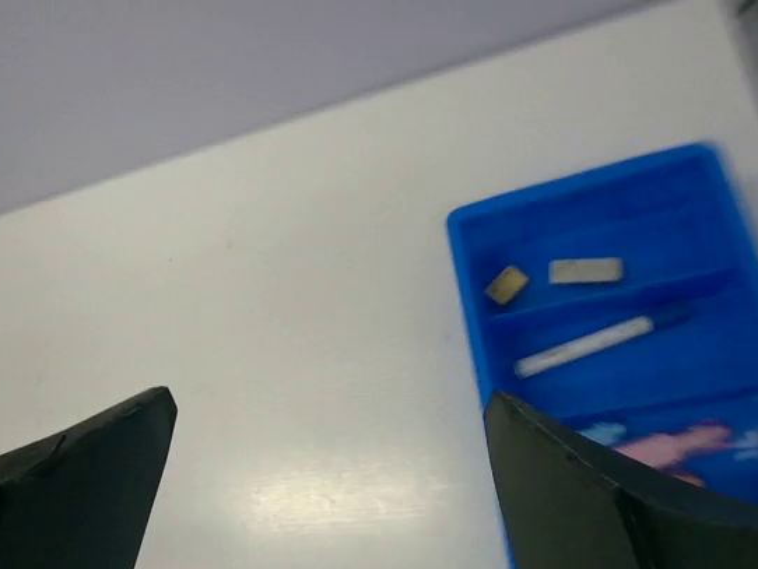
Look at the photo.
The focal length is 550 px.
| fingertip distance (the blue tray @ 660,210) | 43 cm. |
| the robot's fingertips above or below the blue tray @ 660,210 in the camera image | Below. |
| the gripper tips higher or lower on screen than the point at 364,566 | Higher. |
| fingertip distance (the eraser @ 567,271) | 38 cm. |
